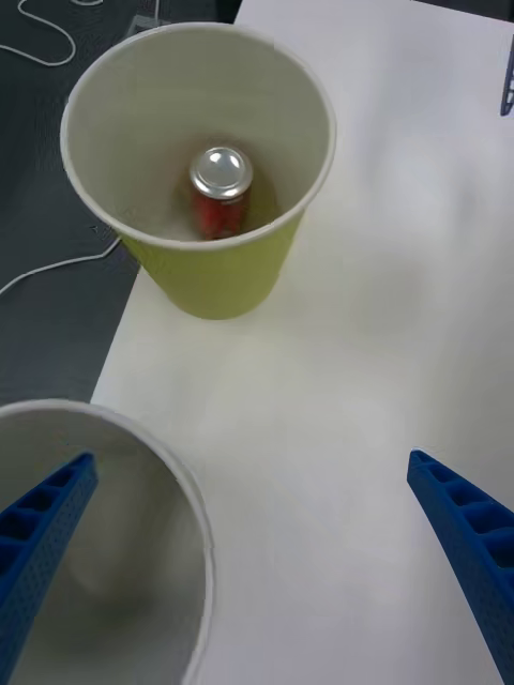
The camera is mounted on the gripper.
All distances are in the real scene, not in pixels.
Q1. I'm wondering how far the spot at pixel (224, 650) is from the spot at pixel (222, 163). Reply in plain English.
A1. Somewhere around 0.50 m.

Q2. Can you tell how far the spot at pixel (453, 426) is from the camera? Reply in plain English.
A2. Depth: 0.50 m.

Q3. How far does the spot at pixel (259, 643) sit from the spot at pixel (285, 453)? Reply in plain English.
A3. Looks like 0.19 m.

Q4. What's the depth of the spot at pixel (224, 650) in this frame? Reply in plain English.
A4. Roughly 0.43 m.

Q5. Could you tell me how far apart the spot at pixel (303, 667) and the spot at pixel (196, 483) really are? Reply in plain English.
A5. My estimate is 0.21 m.

Q6. Need depth of the spot at pixel (259, 643) from the camera. Reply in plain English.
A6. The spot at pixel (259, 643) sits about 0.43 m away.

Q7. Depth to the spot at pixel (285, 453), please. Reply in plain English.
A7. It's 0.49 m away.

